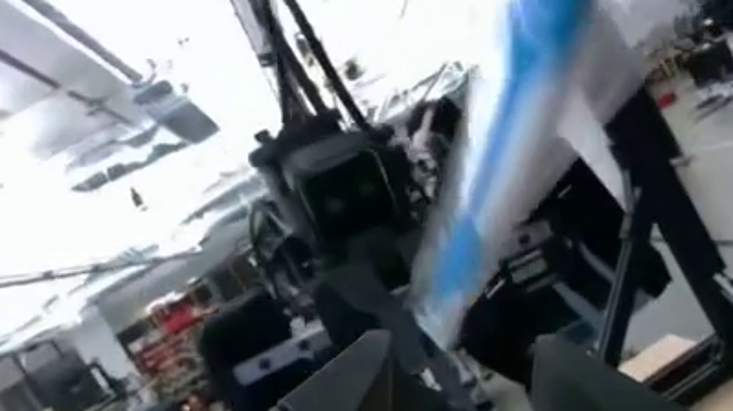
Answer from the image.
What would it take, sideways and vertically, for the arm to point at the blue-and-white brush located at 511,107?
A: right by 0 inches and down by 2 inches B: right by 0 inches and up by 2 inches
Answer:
B: right by 0 inches and up by 2 inches
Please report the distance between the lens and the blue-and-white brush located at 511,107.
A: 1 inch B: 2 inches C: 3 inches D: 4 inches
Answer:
D: 4 inches
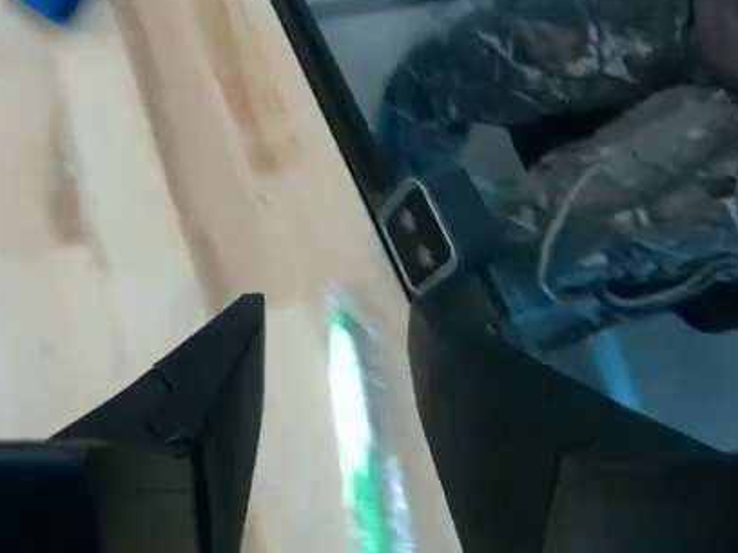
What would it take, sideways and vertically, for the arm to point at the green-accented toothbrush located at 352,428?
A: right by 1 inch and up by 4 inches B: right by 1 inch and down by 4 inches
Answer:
B: right by 1 inch and down by 4 inches
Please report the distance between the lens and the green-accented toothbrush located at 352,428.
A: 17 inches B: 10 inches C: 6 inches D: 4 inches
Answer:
B: 10 inches
